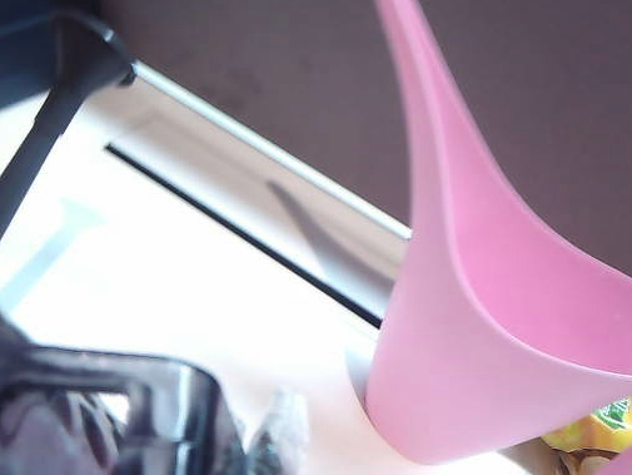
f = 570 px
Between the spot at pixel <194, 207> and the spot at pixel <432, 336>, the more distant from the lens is the spot at pixel <194, 207>.
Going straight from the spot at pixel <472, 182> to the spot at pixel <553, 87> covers 17 cm.
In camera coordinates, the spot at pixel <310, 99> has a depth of 61 cm.
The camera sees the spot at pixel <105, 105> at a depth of 64 cm.
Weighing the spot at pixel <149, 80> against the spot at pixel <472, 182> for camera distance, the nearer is the spot at pixel <472, 182>.
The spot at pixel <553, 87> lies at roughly 49 cm from the camera.
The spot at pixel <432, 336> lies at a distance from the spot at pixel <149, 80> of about 50 cm.
